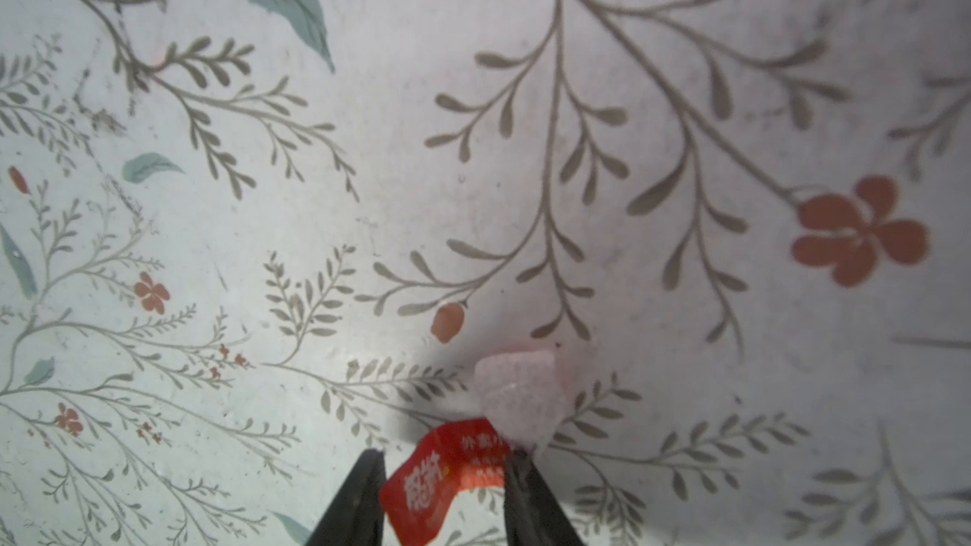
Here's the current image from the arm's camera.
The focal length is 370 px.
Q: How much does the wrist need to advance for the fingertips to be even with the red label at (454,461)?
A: 0.2 inches.
